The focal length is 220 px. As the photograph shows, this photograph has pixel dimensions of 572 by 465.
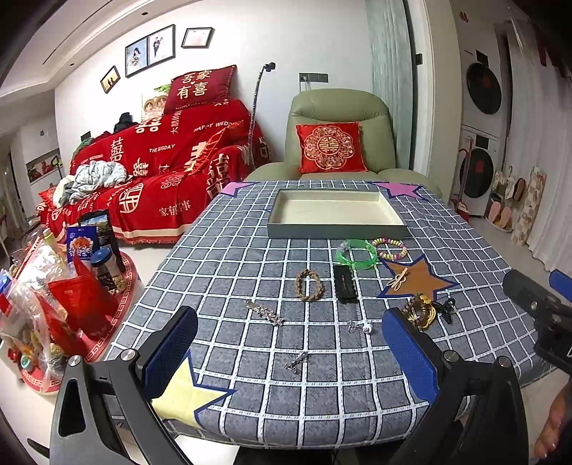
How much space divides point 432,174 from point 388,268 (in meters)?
1.322

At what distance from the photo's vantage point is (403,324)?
0.086 metres

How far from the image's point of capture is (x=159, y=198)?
4.058 ft

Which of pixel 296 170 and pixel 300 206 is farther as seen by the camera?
pixel 296 170

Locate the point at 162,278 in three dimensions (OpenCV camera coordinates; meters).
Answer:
(-0.232, 0.062, 0.357)

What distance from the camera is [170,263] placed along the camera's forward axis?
0.393 meters

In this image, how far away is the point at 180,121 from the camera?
1.547 m

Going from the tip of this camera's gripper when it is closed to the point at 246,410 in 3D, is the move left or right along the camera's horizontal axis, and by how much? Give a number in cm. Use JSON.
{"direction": "left", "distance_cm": 4.3}

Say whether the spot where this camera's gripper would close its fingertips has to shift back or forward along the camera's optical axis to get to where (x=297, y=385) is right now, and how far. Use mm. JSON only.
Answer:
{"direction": "forward", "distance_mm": 75}

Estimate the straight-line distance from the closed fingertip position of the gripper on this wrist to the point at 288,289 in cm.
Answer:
20.7

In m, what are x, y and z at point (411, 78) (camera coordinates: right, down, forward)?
(0.863, -1.171, 1.036)

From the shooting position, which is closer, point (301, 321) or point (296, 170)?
point (301, 321)

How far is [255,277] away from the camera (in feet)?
1.176

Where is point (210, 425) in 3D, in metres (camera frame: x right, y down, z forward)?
(-0.081, 0.187, 0.161)

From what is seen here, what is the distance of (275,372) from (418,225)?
0.470 metres

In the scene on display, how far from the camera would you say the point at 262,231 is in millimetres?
481

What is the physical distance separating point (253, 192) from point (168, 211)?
0.882 m

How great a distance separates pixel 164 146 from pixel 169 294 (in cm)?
185.2

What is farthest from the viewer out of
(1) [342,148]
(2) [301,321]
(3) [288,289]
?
(1) [342,148]

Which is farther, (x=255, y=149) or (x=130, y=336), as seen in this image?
(x=255, y=149)

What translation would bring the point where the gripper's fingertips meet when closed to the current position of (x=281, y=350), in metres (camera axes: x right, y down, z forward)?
(-0.009, 0.092, 0.115)

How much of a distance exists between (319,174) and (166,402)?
49.11 inches

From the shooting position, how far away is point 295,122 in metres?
1.403

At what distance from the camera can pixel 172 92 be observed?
145.6 cm

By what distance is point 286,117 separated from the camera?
1.766m

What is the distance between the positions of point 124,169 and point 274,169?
1.598 meters

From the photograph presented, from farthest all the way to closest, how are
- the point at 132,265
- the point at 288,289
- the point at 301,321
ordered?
1. the point at 132,265
2. the point at 288,289
3. the point at 301,321
